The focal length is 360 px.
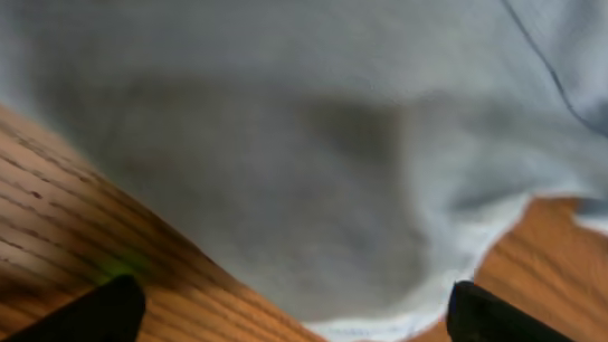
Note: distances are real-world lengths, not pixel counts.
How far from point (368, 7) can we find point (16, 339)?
0.09m

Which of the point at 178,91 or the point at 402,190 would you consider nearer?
the point at 178,91

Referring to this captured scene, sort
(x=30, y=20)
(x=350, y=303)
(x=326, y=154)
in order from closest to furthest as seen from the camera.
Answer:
(x=30, y=20), (x=326, y=154), (x=350, y=303)

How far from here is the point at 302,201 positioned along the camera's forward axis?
101mm

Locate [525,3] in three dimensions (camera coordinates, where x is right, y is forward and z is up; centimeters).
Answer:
(4.6, 7.6, 3.5)

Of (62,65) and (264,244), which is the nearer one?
(62,65)

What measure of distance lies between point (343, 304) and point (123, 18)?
0.11 meters

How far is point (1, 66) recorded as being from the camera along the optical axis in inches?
2.79

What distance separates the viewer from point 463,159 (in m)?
0.10

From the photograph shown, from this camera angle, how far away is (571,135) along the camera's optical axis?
0.322ft

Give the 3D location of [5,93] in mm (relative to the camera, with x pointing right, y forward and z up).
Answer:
(-63, 74, 16)

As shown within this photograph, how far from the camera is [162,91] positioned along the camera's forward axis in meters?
0.08

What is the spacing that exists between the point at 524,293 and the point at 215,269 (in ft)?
0.38

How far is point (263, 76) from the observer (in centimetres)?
7.9

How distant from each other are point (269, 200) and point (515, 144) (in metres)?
0.07

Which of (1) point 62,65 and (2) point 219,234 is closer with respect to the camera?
(1) point 62,65

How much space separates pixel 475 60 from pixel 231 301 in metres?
0.10

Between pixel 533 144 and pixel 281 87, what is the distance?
0.07 meters

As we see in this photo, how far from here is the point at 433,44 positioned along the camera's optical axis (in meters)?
0.08

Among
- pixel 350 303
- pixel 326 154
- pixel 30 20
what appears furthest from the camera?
pixel 350 303

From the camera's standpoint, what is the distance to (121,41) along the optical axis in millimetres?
71

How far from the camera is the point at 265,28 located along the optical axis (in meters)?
0.07

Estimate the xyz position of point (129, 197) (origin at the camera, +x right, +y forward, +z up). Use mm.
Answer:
(-46, 93, -7)
